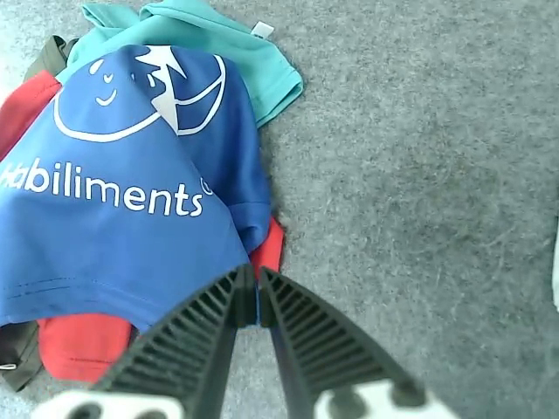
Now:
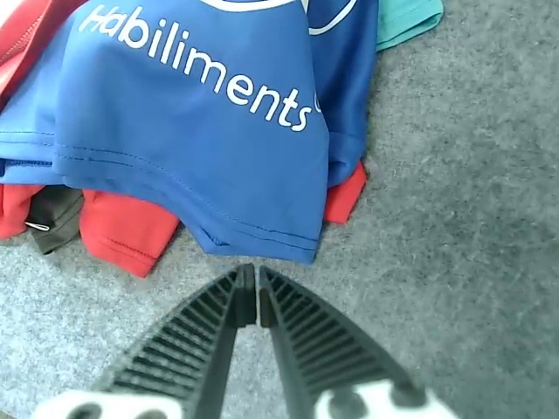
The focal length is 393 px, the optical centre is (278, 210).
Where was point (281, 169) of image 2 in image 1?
[195, 250]
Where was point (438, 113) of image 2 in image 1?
[328, 159]
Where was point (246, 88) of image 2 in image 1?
[139, 196]
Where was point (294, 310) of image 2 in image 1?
on the gripper
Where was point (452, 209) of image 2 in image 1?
[364, 235]
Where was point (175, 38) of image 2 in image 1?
[71, 174]
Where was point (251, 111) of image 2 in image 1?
[150, 212]
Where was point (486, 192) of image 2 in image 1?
[387, 212]
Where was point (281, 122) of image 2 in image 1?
[179, 213]
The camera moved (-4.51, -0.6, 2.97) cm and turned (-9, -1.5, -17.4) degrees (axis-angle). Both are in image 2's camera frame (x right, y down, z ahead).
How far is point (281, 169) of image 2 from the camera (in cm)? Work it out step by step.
Same point in image 1: (195, 250)
Lens distortion: small
Corrected for the turn = (195, 250) rotated by (9, 1.5, 17.4) degrees = (207, 164)
Disparity in x = 207 - 281 = -74 px
Pixels from centre = 207 - 278 = -71 px
Depth = (focal length × move right - pixels from centre × move ahead) / disparity = (393 × (-4.51) - (-71) × 2.97) / (-74) = (-1772.43 - (-210.87)) / (-74) = -1561.56 / (-74) = 21.1 cm
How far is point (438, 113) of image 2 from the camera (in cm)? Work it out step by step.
Same point in image 1: (328, 159)
Lens distortion: small
Corrected for the turn = (328, 159) rotated by (9, 1.5, 17.4) degrees = (363, 115)
Disparity in x = 363 - 438 = -75 px
Pixels from centre = 363 - 278 = 85 px
Depth = (focal length × move right - pixels from centre × move ahead) / disparity = (393 × (-4.51) - 85 × 2.97) / (-75) = (-1772.43 - 252.45) / (-75) = -2024.88 / (-75) = 27.0 cm
